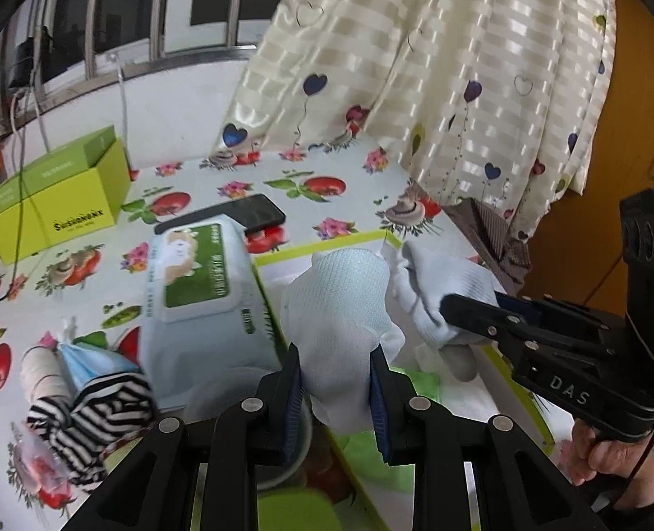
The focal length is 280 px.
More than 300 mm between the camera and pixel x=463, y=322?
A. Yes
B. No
B. No
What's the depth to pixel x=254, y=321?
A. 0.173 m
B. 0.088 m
A. 0.173 m
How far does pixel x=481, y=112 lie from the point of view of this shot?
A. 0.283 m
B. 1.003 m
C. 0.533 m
C. 0.533 m
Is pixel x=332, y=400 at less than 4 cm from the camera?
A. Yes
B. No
B. No
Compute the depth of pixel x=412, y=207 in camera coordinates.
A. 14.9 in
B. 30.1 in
A. 14.9 in
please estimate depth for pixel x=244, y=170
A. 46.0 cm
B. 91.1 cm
A. 46.0 cm
